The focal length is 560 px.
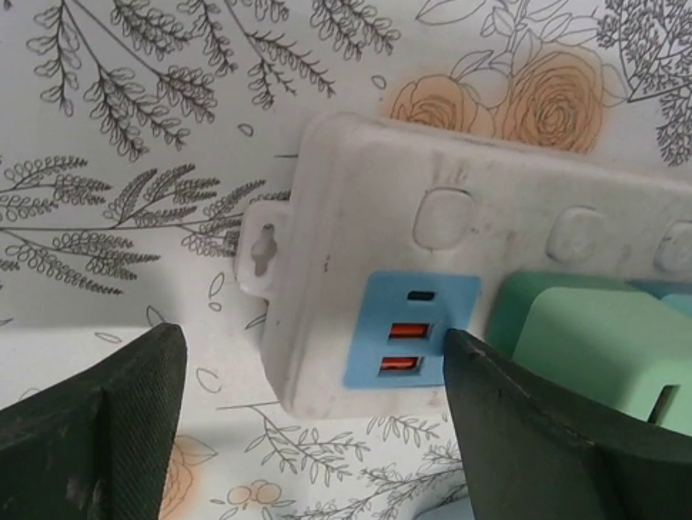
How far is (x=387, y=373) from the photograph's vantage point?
14.8 centimetres

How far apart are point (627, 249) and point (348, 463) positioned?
0.381 ft

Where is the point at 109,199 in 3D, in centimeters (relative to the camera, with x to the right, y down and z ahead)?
(-5.9, -1.5, 13.5)

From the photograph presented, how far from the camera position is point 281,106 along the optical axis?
0.467 ft

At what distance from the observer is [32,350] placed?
0.14 meters

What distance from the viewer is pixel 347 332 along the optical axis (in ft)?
0.45

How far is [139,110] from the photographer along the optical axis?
13.0cm

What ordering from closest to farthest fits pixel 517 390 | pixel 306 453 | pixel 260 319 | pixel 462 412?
pixel 517 390
pixel 462 412
pixel 260 319
pixel 306 453

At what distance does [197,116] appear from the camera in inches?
5.34

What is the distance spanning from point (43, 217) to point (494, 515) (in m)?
0.12

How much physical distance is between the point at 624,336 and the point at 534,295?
2.4 centimetres

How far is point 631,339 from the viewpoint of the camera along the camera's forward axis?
0.12 metres

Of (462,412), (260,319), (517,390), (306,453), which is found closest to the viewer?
(517,390)

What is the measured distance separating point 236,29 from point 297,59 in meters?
0.02

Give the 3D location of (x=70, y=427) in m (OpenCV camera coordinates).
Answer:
(-0.040, 0.024, 0.078)

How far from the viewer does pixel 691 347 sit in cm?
12.4

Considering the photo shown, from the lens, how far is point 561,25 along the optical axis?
0.538 ft

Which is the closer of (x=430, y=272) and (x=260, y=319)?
(x=430, y=272)

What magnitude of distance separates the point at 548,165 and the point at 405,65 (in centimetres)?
4.5

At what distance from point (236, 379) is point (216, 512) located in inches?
2.13

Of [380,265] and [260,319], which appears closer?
[380,265]

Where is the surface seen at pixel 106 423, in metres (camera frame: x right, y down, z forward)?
(-0.040, 0.027, 0.090)

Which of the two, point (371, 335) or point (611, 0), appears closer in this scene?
point (371, 335)
